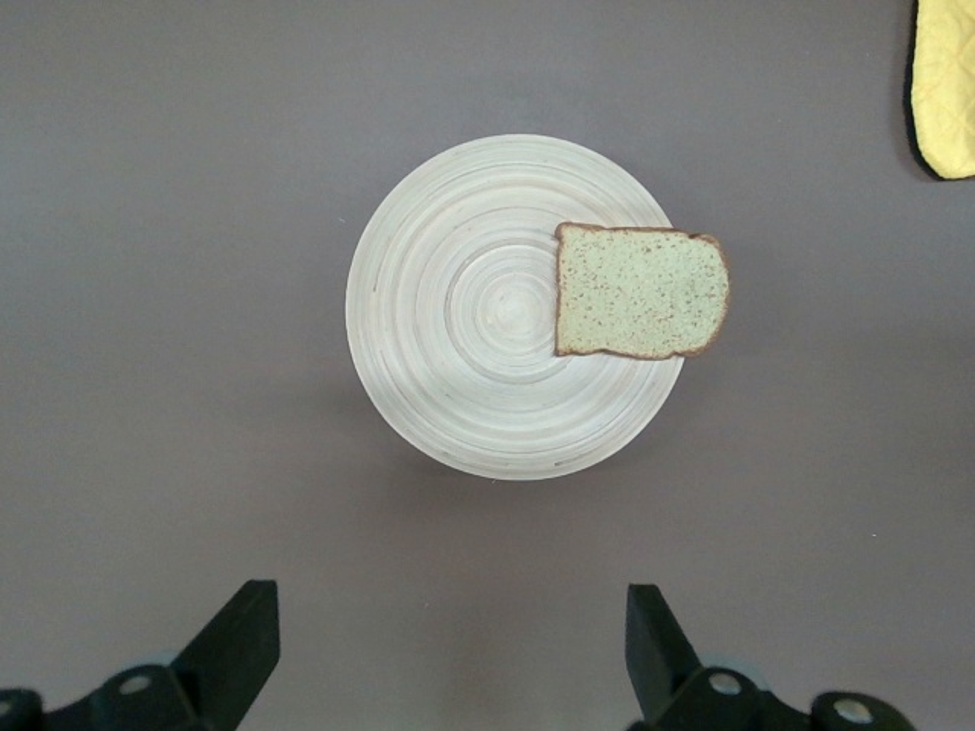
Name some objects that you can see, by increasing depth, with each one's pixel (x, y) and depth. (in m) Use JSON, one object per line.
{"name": "bread slice", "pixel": [637, 293], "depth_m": 0.491}
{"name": "white round plate", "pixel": [451, 290], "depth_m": 0.531}

